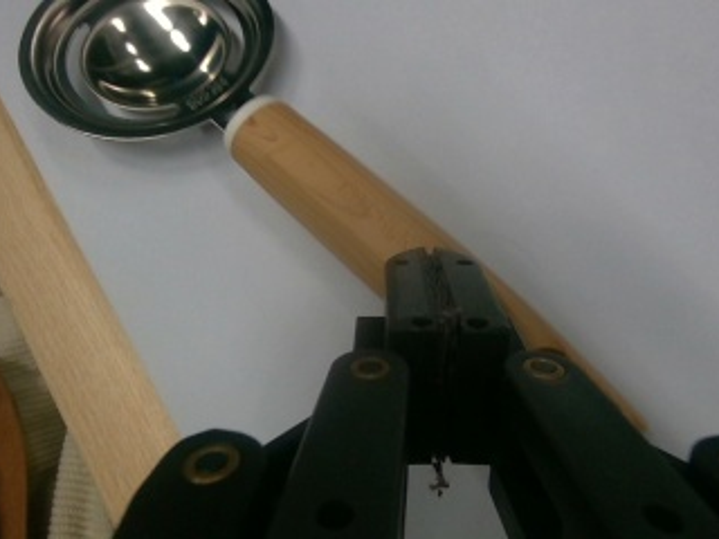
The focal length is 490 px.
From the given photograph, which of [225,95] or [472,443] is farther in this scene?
[225,95]

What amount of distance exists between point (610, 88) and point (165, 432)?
0.525ft

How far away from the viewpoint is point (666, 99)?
14.4 centimetres

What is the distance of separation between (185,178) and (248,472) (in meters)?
0.109

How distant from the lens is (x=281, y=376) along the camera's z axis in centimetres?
12.5

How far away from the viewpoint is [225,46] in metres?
0.151

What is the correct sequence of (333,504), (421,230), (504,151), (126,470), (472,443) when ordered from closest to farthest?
1. (333,504)
2. (472,443)
3. (421,230)
4. (126,470)
5. (504,151)

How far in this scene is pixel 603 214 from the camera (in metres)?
0.133

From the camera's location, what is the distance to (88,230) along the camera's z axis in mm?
143

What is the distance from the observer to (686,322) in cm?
12.1

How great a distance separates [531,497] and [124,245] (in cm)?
12.2

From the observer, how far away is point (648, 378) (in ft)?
0.387

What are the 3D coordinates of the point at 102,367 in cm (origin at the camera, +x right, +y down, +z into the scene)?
(-6.7, 2.6, 13.0)

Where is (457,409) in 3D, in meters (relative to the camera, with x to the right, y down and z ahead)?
(0.016, 0.022, 0.077)

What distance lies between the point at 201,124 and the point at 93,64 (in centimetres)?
3.9

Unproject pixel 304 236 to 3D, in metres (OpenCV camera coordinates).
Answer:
(-0.015, -0.009, 0.137)

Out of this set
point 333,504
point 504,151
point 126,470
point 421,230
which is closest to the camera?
point 333,504

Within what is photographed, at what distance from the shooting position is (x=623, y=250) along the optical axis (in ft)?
0.424

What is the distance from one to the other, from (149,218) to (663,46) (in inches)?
6.60

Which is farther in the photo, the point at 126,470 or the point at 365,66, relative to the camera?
the point at 365,66

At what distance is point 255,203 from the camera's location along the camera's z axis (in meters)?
0.141

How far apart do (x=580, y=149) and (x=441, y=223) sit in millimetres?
48

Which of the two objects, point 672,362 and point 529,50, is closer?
point 672,362
